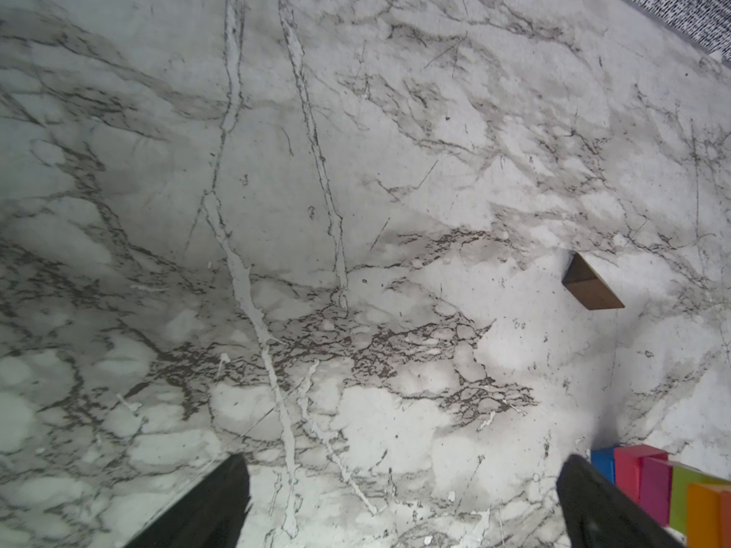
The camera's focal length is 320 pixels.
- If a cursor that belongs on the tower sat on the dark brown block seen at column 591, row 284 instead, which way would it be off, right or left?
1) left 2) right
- 1)
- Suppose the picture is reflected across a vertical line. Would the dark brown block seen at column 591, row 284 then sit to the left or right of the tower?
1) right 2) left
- 1)
